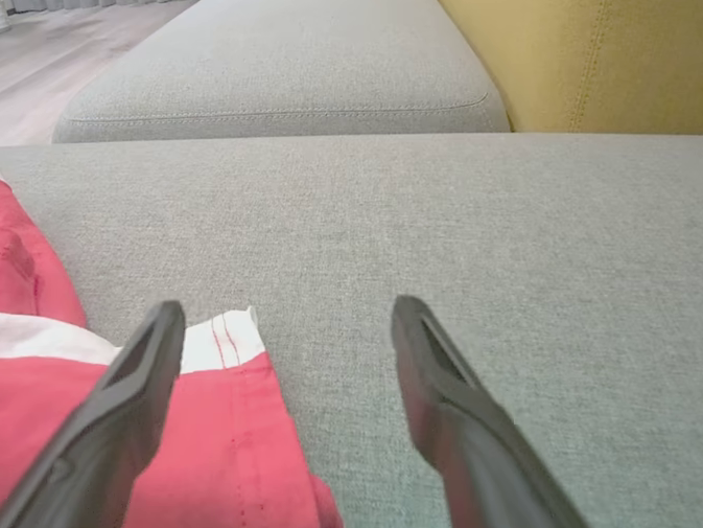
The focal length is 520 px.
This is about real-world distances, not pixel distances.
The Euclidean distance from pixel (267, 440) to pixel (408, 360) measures 6 cm.
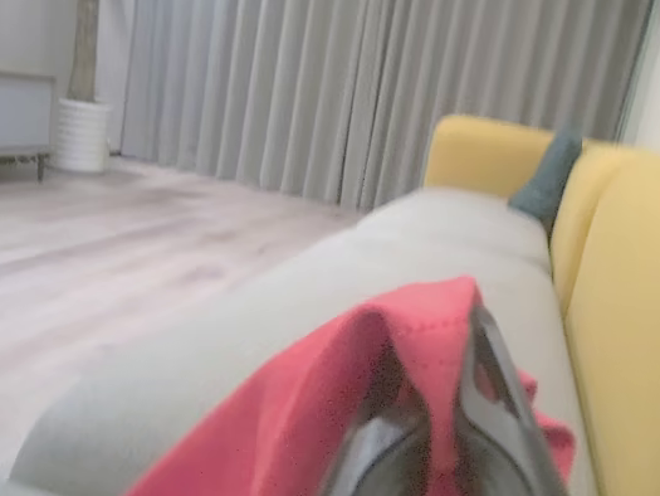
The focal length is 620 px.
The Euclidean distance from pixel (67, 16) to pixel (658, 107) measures 302 cm.
